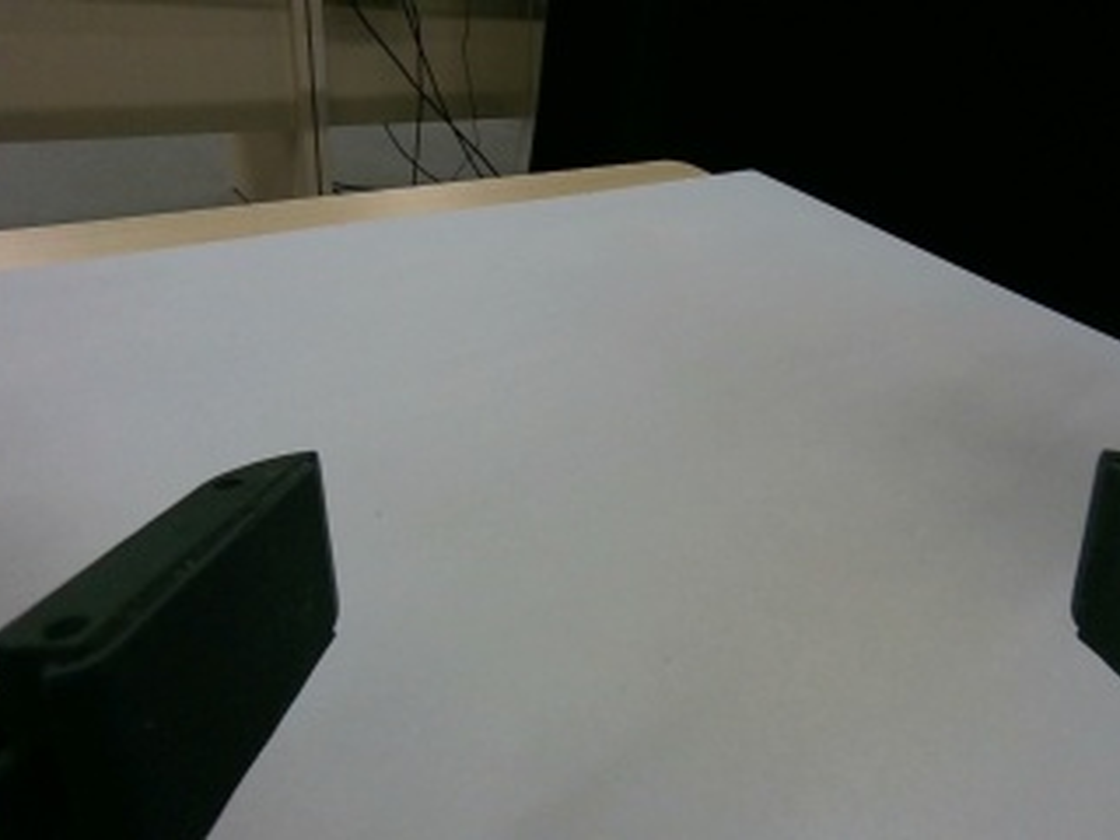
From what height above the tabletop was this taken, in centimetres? ~20.3 cm
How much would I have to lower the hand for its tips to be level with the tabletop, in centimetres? ~13.6 cm
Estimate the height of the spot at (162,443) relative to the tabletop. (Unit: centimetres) ~0.0 cm
